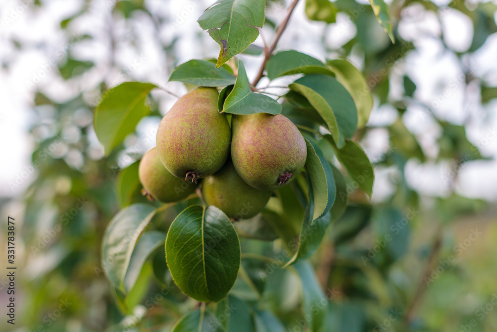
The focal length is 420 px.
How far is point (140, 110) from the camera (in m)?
0.438
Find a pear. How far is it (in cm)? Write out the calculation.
Location: (194, 135)
Edges: (186, 179), (203, 87)
Size in pixels = sqrt((203 - 186)^2 + (179 - 87)^2) = 94 px
Physical size ≈ 6.8 cm
Distance = focal length * physical size / size in pixels = 420 * 6.8 / 94 = 30.4 cm
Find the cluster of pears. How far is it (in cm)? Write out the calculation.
Location: (213, 161)
Edges: (146, 154), (305, 157)
Size in pixels = sqrt((305 - 146)^2 + (157 - 154)^2) = 159 px
Physical size ≈ 11.8 cm
Distance = focal length * physical size / size in pixels = 420 * 11.8 / 159 = 31.2 cm
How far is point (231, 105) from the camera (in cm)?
29.0
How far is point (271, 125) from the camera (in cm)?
30.4
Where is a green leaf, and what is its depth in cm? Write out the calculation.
Location: (203, 253)
Edges: (196, 205), (209, 300)
Size in pixels = sqrt((209 - 196)^2 + (300 - 205)^2) = 96 px
Physical size ≈ 7.5 cm
Distance = focal length * physical size / size in pixels = 420 * 7.5 / 96 = 32.8 cm
